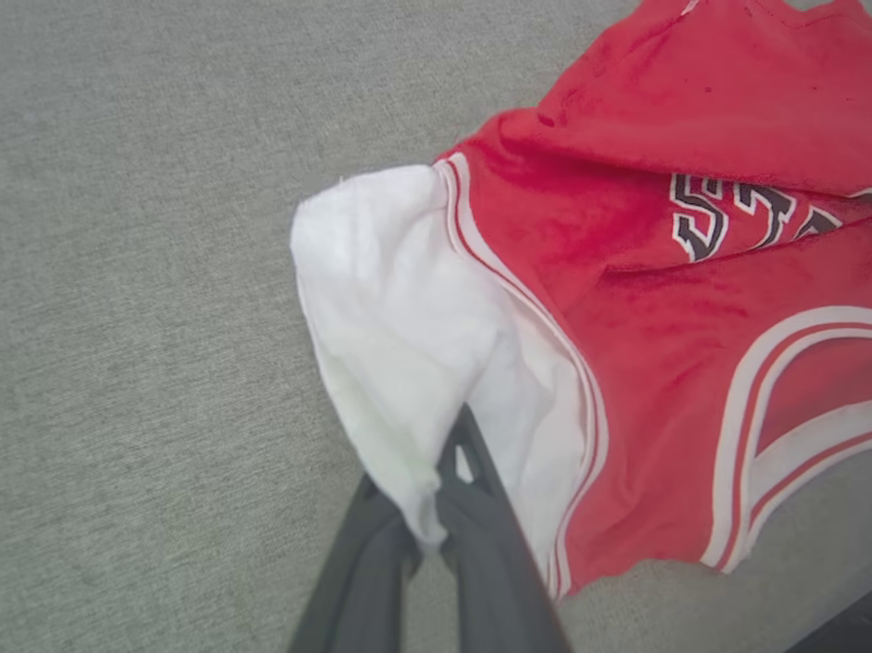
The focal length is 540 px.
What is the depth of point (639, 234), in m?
0.215
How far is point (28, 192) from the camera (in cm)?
19.5
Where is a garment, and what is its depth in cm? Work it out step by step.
Position in the image: (718, 270)
Endpoints: (574, 63), (816, 472)
Size in pixels = √((816 − 574)² + (472 − 63)²) = 475 px
Physical size ≈ 21.5 cm
Distance = focal length × physical size / size in pixels = 540 × 21.5 / 475 = 24.4 cm
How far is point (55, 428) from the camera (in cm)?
16.8
